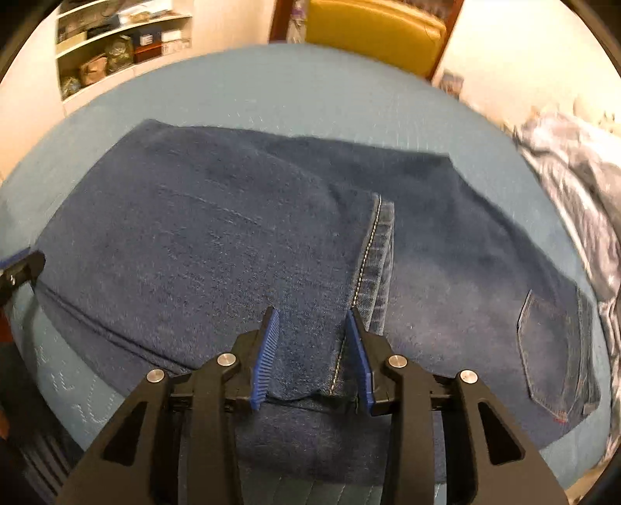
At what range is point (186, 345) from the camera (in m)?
0.100

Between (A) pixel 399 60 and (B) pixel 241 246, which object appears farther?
(A) pixel 399 60

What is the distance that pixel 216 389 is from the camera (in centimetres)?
6.1

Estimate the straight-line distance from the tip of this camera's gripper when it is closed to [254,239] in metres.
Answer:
0.061

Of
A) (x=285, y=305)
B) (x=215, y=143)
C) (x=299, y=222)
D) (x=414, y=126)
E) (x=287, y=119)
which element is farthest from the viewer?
(x=414, y=126)

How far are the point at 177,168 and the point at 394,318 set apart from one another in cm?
20.4

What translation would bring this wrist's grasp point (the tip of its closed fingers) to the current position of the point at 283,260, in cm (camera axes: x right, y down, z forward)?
(-1.8, -3.4, 1.2)

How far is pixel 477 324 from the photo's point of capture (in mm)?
138

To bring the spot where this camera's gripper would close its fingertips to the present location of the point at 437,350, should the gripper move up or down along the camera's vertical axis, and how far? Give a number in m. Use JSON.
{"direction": "down", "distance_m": 0.022}

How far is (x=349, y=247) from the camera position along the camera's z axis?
0.511 feet

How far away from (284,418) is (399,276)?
0.112 meters

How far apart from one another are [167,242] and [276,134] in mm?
159

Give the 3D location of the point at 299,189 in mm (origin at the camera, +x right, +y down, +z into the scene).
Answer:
(-10, -51, 179)

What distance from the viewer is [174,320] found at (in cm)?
10.6

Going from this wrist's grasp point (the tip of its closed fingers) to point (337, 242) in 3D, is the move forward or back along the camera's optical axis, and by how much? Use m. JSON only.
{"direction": "forward", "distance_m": 0.027}

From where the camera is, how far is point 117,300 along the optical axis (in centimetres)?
10.1

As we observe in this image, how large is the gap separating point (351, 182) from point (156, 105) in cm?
34.1

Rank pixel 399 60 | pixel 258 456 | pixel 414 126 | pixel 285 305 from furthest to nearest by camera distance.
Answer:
pixel 399 60 → pixel 414 126 → pixel 285 305 → pixel 258 456

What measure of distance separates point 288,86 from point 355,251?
0.389 metres

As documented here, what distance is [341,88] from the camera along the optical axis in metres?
0.422

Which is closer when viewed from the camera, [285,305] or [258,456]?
[258,456]

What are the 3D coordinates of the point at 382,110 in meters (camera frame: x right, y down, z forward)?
(0.133, -0.273, 0.375)

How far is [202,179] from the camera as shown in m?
0.168

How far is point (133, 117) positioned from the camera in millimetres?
234

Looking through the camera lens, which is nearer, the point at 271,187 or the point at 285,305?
the point at 285,305

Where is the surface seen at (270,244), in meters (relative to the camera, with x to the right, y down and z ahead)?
(-0.026, -0.007, 0.146)

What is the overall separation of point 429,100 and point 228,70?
631 millimetres
